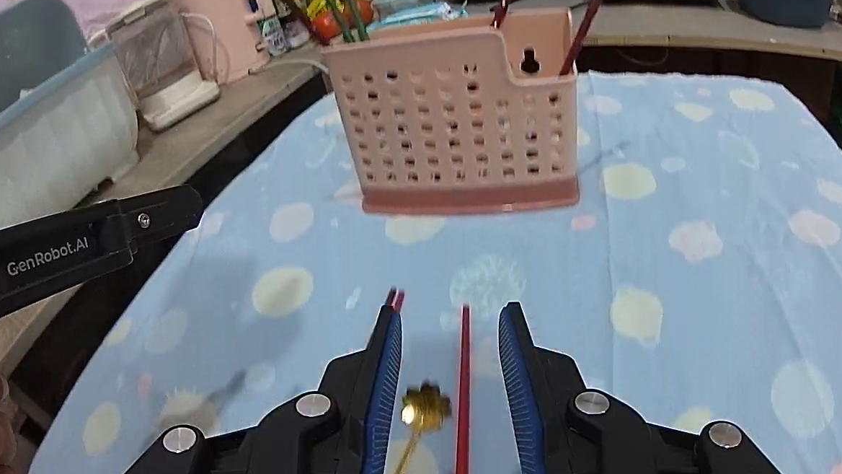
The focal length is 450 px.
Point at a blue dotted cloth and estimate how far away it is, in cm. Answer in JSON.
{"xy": [727, 270], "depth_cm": 25.5}
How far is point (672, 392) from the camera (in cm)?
20.2
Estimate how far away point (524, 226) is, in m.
0.333
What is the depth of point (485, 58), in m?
0.288
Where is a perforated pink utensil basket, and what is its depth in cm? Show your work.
Position in the image: (442, 113)
Edges: (343, 125), (576, 105)
Size in pixels = √((576 − 343)² + (125 − 105)²) = 234 px
Real size ≈ 17.8 cm
Depth = focal length × real size / size in pixels = 450 × 17.8 / 234 = 34.2 cm
